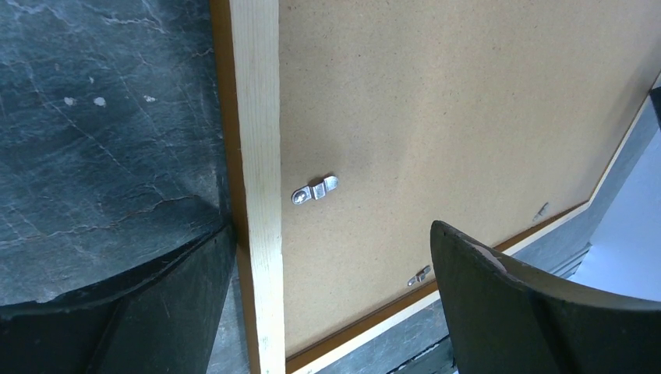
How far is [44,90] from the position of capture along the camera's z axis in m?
0.093

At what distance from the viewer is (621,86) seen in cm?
33.4

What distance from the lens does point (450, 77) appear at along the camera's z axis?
0.177 m

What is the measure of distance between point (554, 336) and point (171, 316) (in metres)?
0.090

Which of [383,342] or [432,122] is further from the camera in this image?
[383,342]

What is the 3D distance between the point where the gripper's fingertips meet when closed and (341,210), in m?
0.032

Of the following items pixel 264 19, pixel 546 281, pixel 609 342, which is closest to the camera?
pixel 609 342

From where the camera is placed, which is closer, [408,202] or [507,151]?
[408,202]

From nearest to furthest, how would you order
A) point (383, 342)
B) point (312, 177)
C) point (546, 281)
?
1. point (546, 281)
2. point (312, 177)
3. point (383, 342)

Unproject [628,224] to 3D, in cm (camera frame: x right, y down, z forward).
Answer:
(51.8, 6.5, 59.0)

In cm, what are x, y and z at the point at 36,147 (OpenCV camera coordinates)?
(-8.8, -1.2, 9.8)

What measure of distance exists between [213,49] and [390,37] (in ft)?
0.239

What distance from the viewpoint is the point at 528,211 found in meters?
0.355

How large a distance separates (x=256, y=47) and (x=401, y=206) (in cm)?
13.8

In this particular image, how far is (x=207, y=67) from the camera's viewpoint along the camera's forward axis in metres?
0.114

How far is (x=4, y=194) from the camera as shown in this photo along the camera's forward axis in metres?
0.099

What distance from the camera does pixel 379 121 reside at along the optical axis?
0.163m

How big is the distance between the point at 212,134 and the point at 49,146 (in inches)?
1.90

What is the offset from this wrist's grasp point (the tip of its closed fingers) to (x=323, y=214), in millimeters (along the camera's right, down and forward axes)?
(-5, -5, 24)

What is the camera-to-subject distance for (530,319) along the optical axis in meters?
0.072

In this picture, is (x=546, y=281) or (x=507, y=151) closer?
(x=546, y=281)

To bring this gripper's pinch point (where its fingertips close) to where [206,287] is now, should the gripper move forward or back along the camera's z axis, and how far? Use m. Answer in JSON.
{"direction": "back", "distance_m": 0.035}

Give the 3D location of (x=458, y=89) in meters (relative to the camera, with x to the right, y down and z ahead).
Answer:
(0.068, -0.055, 0.187)

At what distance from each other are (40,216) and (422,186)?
0.605 ft

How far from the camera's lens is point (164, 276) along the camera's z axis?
0.088 metres

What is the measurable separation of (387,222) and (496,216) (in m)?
0.151

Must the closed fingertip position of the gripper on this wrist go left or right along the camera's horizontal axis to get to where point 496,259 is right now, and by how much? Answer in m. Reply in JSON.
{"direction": "right", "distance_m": 0.050}
